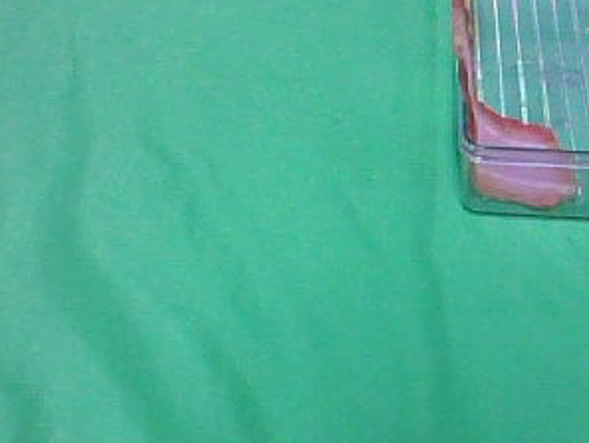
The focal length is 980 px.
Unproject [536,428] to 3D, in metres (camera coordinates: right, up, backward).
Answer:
(0.097, -0.082, -0.392)

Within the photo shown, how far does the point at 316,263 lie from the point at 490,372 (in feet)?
0.30

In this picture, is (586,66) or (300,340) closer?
(300,340)

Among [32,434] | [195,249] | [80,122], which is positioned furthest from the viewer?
[80,122]

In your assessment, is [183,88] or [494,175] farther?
[183,88]

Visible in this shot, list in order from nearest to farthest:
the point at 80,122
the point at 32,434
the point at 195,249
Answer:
the point at 32,434
the point at 195,249
the point at 80,122

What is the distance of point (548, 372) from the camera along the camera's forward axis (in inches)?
16.06

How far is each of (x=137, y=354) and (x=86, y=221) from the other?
7.7 cm

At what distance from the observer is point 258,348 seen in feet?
1.36

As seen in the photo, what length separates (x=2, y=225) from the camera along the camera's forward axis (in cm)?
45.7

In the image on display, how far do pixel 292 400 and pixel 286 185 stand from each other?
0.11m

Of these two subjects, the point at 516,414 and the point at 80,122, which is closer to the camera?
the point at 516,414

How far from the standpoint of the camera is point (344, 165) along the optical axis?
0.48m

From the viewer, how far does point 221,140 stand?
0.49 m

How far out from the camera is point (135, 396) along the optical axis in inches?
15.84

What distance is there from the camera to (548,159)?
43.9 cm

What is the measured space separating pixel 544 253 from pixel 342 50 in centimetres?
16.2

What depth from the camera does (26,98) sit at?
19.98 inches

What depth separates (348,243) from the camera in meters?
0.45

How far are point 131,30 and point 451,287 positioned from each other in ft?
0.77

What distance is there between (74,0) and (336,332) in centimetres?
26.1

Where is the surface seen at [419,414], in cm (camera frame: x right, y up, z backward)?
(5.0, -7.7, -39.6)

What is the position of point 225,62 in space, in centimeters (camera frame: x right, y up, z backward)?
(-3.7, 8.5, -52.3)
